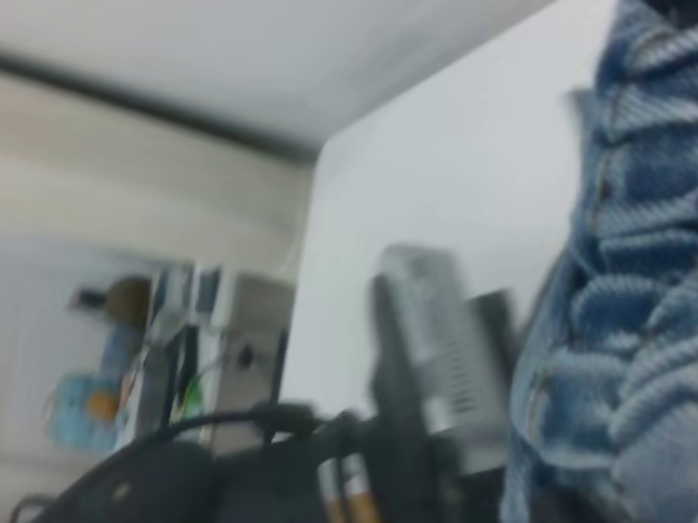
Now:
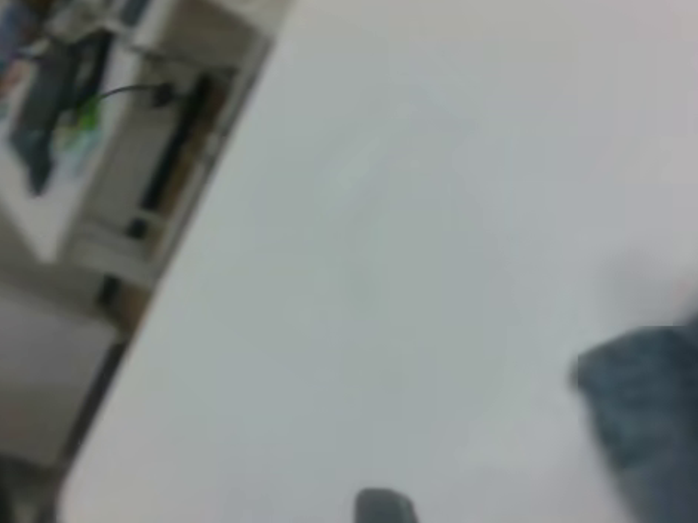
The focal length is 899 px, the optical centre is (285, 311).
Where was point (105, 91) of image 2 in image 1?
[201, 370]
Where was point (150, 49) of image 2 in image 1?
[225, 326]
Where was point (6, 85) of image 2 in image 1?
[124, 394]
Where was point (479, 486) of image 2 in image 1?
hidden
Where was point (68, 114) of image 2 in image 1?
[177, 398]
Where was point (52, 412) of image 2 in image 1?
out of view
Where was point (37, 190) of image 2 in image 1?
hidden
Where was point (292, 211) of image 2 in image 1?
[333, 398]
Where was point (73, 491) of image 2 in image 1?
out of view
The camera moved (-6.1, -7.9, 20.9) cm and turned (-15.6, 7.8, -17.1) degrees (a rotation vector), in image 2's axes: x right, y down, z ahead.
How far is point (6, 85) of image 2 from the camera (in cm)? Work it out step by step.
Match in image 1: (124, 394)
Lens distortion: small
Corrected for the turn = (124, 394) rotated by (15.6, -7.8, 17.1) degrees = (9, 76)
Shift in y = 76 − 85 = -9 px, too small to triangulate
Depth ≈ 232.0 cm
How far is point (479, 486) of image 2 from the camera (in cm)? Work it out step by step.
Match in image 1: hidden, so can't triangulate
Depth ≈ 37.0 cm
